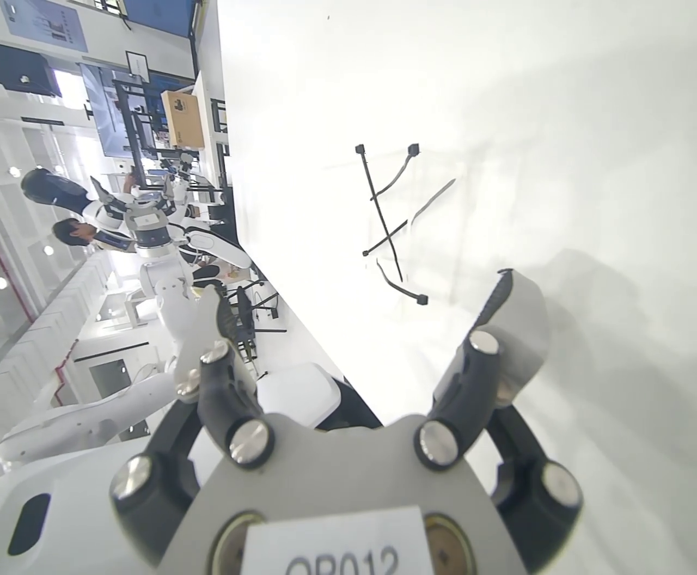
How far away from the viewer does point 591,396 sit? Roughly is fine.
11 centimetres.
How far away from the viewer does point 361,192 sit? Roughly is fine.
22 centimetres.
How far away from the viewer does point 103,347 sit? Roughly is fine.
463 centimetres.
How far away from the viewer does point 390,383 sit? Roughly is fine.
23 centimetres.
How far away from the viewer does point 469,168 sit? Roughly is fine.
14 centimetres.
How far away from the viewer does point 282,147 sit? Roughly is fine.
36 centimetres.
